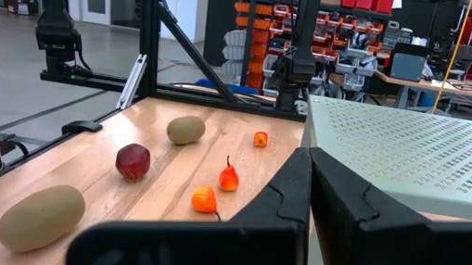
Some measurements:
How far above or below the gripper's pointing line is the brown-green kiwi at (44, 216) in the wrist camera image? In inches, please.
down by 5.5 inches
Does the end effector have to travel left to line up with the dark red pomegranate at (133, 158)? Answer yes or no.
yes
Measure how far the dark red pomegranate at (133, 158) sits above or below the gripper's centerline in the wrist view. In inches, please.
down by 6.0 inches
left or right of the gripper, the brown-green kiwi at (44, 216)?
left
